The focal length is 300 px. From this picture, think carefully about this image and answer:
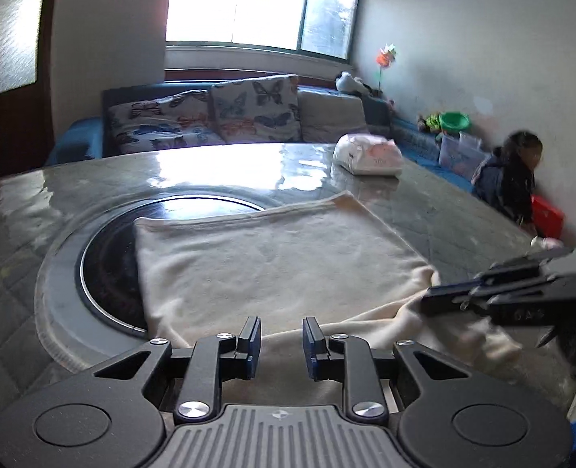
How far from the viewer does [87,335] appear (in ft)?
0.599

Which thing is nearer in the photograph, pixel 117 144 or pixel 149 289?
pixel 149 289

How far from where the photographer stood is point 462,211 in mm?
484

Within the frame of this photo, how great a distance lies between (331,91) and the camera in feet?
7.333

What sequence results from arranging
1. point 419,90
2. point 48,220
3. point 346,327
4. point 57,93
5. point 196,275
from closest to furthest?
point 346,327 → point 196,275 → point 48,220 → point 57,93 → point 419,90

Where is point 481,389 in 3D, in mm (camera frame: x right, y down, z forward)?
(51, 39, 57)

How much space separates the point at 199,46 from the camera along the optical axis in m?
2.107

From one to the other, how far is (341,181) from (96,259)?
0.394 metres

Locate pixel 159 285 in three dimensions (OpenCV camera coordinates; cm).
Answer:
(-11.0, 4.3, 23.5)

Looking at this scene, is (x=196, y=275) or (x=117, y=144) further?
(x=117, y=144)

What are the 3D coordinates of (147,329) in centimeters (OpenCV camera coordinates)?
(-10.7, 7.2, 20.2)

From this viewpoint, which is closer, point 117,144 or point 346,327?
point 346,327

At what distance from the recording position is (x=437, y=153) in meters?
2.044

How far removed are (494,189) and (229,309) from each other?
148.0 cm

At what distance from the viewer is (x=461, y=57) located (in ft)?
5.955

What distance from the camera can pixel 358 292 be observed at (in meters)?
0.261

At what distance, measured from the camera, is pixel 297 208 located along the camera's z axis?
38.5cm

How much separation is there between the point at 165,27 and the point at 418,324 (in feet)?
6.895

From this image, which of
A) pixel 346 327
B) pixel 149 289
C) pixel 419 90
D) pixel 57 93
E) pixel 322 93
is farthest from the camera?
pixel 419 90

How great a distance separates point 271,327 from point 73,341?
0.513 feet

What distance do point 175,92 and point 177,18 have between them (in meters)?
1.086

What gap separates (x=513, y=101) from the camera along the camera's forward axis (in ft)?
5.069

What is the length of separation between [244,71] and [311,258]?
7.947ft
